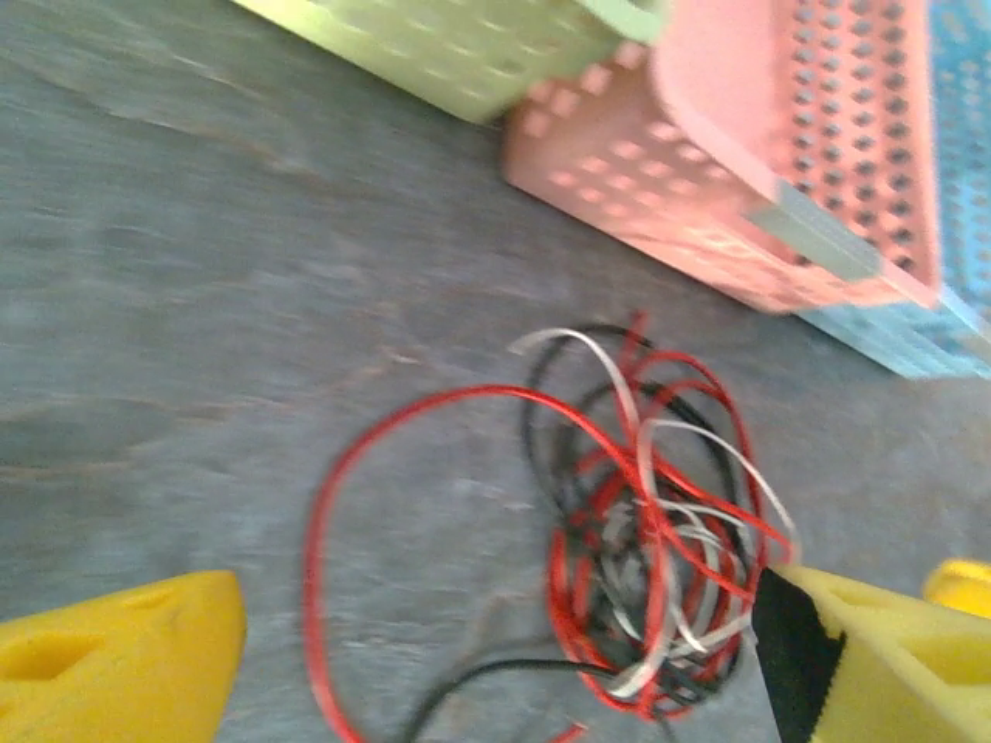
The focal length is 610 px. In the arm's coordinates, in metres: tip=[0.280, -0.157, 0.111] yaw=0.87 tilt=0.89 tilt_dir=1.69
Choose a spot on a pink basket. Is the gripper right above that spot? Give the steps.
Pink basket: at (748, 202)
Spot straight below the gripper: (271, 540)
Error right in the picture ≈ 0.130 m
Error up in the picture ≈ 0.107 m
Picture right, in the arm's axes = (cos(yaw), sin(yaw)) = (cos(0.87), sin(0.87)) = (0.645, 0.764)
Picture up, in the arm's axes = (-sin(yaw), cos(yaw)) = (-0.764, 0.645)
Move = error right * picture right + error up * picture up = 0.130 * (0.645, 0.764) + 0.107 * (-0.764, 0.645) = (0.002, 0.168) m
Target = tip + move = (0.280, -0.157) + (0.002, 0.168) = (0.282, 0.011) m
Length of the move = sqrt(0.002^2 + 0.168^2) = 0.168 m
Lined up (within 0.02 m)? 0.168 >= 0.02, so no
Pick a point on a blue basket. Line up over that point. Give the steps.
Blue basket: at (945, 341)
Spot straight below the gripper: (271, 540)
Error right in the picture ≈ 0.362 m
Error up in the picture ≈ 0.087 m
Picture right, in the arm's axes = (cos(yaw), sin(yaw)) = (cos(0.87), sin(0.87)) = (0.645, 0.764)
Picture up, in the arm's axes = (-sin(yaw), cos(yaw)) = (-0.764, 0.645)
Move = error right * picture right + error up * picture up = 0.362 * (0.645, 0.764) + 0.087 * (-0.764, 0.645) = (0.167, 0.333) m
Target = tip + move = (0.280, -0.157) + (0.167, 0.333) = (0.447, 0.176) m
Length of the move = sqrt(0.167^2 + 0.333^2) = 0.373 m
Lined up before the move (within 0.02 m)? 0.373 >= 0.02, so no
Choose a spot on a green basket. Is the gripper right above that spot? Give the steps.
Green basket: at (469, 58)
Spot straight below the gripper: (271, 540)
Error right in the picture ≈ 0.043 m
Error up in the picture ≈ 0.146 m
Picture right, in the arm's axes = (cos(yaw), sin(yaw)) = (cos(0.87), sin(0.87)) = (0.645, 0.764)
Picture up, in the arm's axes = (-sin(yaw), cos(yaw)) = (-0.764, 0.645)
Move = error right * picture right + error up * picture up = 0.043 * (0.645, 0.764) + 0.146 * (-0.764, 0.645) = (-0.084, 0.127) m
Target = tip + move = (0.280, -0.157) + (-0.084, 0.127) = (0.196, -0.030) m
Length of the move = sqrt((-0.084)^2 + 0.127^2) = 0.152 m
Lined up (within 0.02 m)? 0.152 >= 0.02, so no
